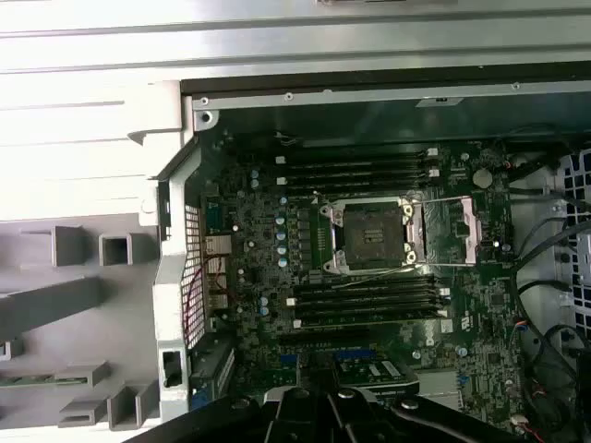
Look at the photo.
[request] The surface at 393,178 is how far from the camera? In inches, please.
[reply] 14.3 in.
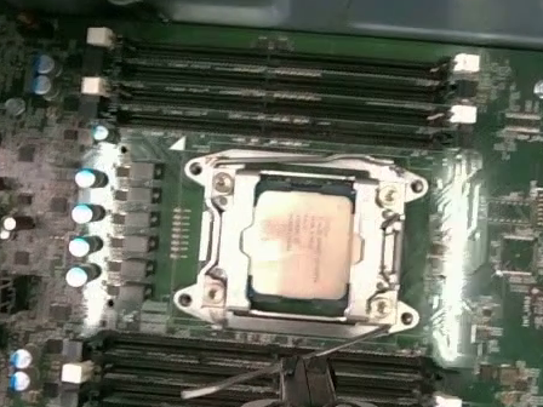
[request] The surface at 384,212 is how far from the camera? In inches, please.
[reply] 7.9 in.
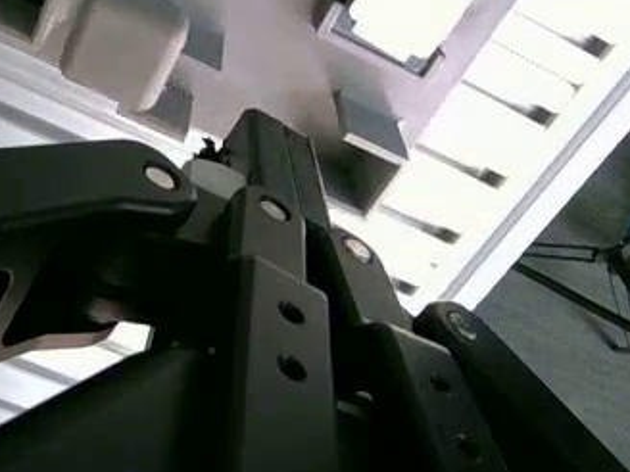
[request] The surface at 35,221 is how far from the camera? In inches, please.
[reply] 3.5 in.
